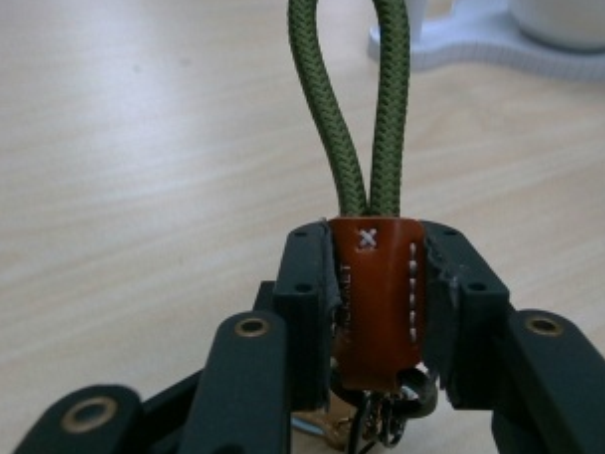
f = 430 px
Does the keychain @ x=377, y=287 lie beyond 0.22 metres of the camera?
Nope.

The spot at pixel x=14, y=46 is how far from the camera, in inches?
12.8

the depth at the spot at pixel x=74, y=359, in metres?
0.158

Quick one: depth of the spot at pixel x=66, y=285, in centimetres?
17.9

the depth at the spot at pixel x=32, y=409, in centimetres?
14.6

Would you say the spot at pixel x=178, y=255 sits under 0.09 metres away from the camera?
Nope.

